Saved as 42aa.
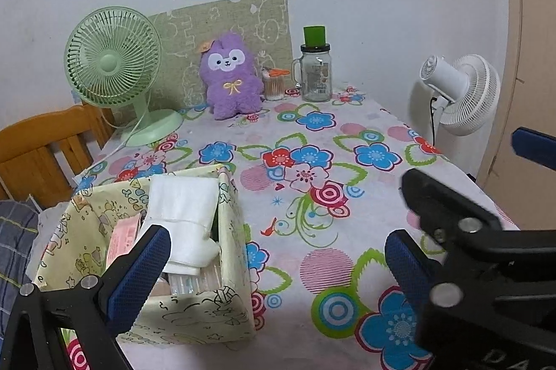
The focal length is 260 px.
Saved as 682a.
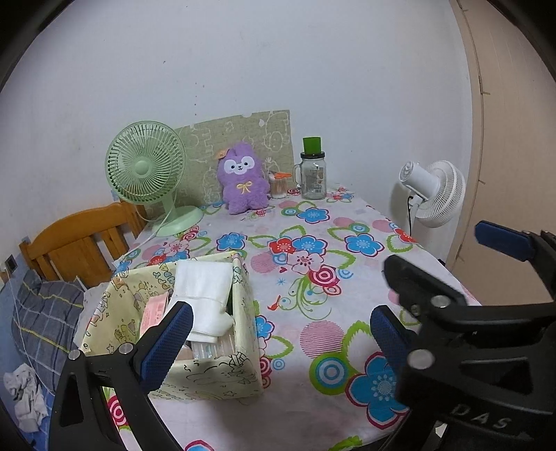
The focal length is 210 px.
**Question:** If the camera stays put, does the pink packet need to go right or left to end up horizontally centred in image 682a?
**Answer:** right

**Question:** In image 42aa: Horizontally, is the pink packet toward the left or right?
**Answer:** left

